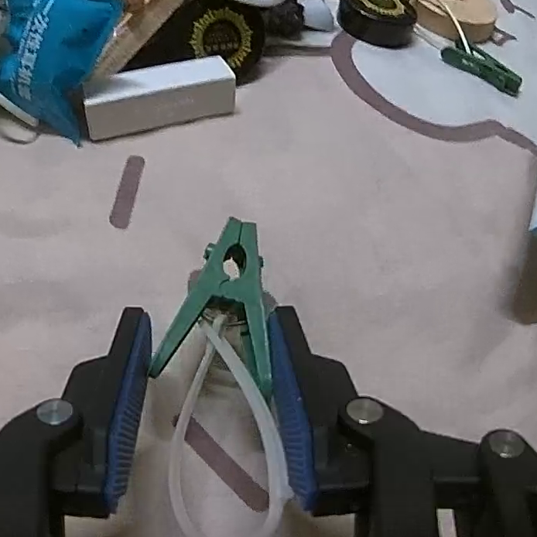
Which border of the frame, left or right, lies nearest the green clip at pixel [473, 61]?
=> right
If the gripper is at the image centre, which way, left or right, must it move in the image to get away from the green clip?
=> left
